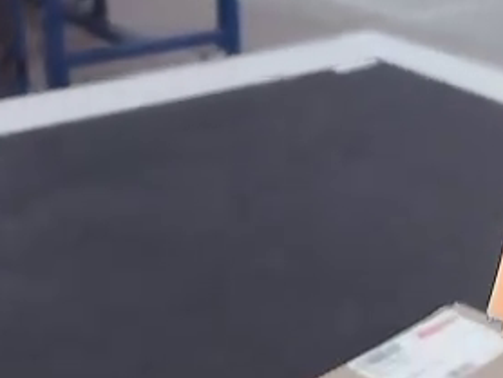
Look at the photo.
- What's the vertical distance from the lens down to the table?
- roughly 0.333 meters
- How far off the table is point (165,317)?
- roughly 0.000 meters
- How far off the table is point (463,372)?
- roughly 0.098 meters
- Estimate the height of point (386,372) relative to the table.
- roughly 0.098 meters
